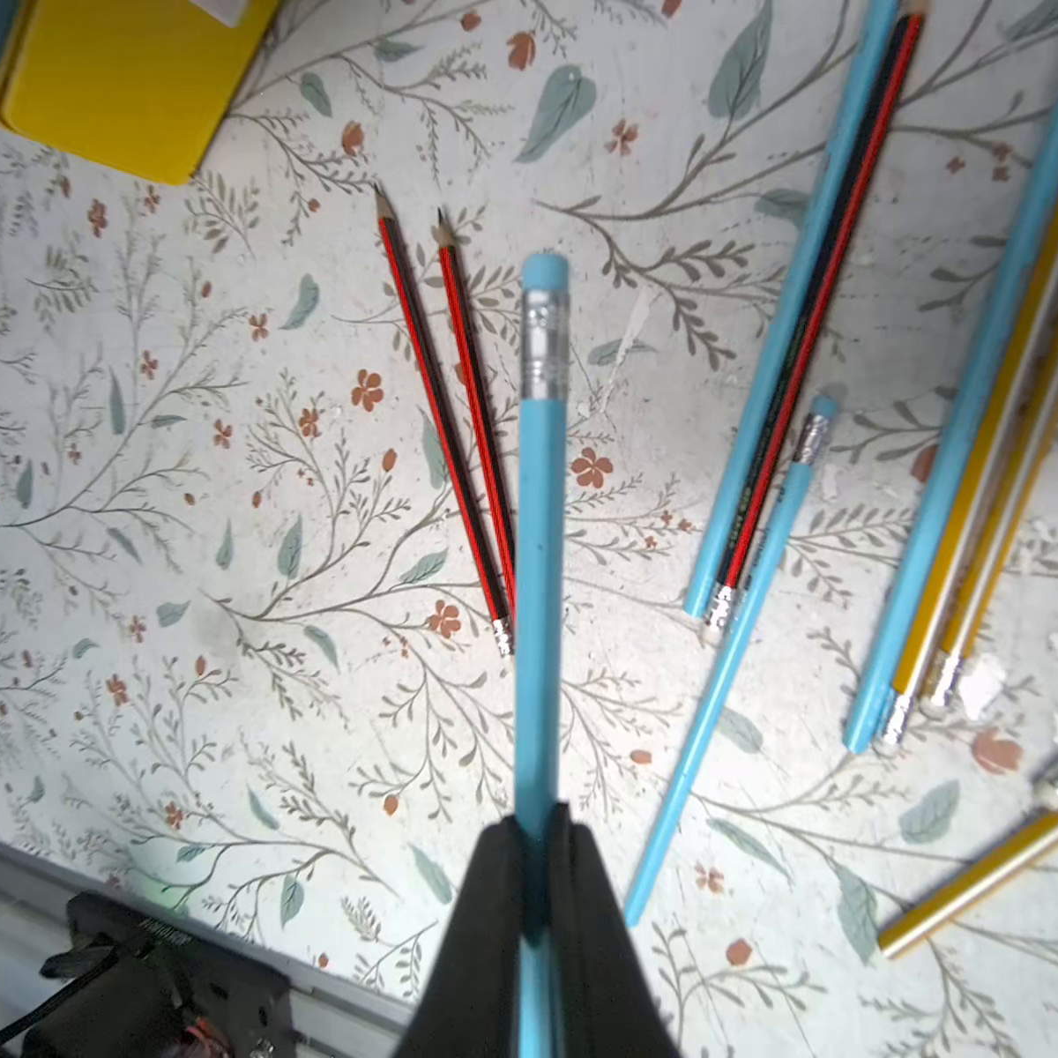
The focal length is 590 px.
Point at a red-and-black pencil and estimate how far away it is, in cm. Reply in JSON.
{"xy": [383, 207], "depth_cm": 23.3}
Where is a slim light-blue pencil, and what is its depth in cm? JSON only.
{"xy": [918, 563], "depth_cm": 17.0}
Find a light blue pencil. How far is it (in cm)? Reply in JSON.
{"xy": [730, 482], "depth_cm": 18.8}
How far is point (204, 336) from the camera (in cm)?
29.0
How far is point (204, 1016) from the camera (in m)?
0.339
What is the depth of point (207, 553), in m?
0.307
